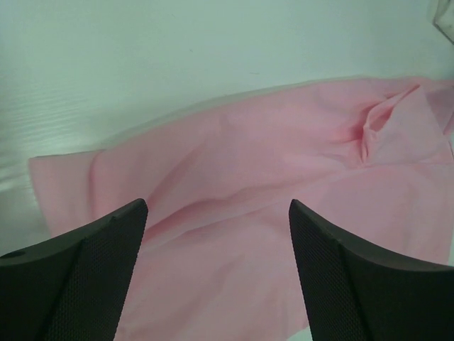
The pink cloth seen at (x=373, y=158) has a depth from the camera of 39 cm.
